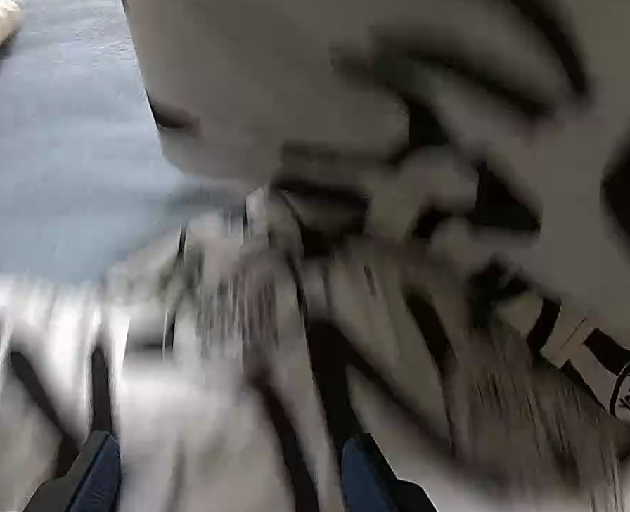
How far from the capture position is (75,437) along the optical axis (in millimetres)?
96

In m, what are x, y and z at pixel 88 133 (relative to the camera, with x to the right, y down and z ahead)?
(-0.114, -0.069, 0.200)

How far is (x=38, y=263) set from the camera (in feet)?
0.484

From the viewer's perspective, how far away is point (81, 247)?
15.8 cm

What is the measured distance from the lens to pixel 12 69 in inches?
8.63

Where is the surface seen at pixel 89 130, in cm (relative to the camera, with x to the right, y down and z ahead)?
(-11.4, -7.1, 20.2)

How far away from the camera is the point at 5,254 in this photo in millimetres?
145

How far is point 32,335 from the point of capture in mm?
110

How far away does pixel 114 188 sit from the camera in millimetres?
181

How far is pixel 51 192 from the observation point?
17.1 cm

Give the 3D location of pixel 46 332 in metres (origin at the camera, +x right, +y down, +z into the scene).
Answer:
(-0.081, 0.021, 0.112)

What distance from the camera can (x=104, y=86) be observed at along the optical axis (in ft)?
0.749
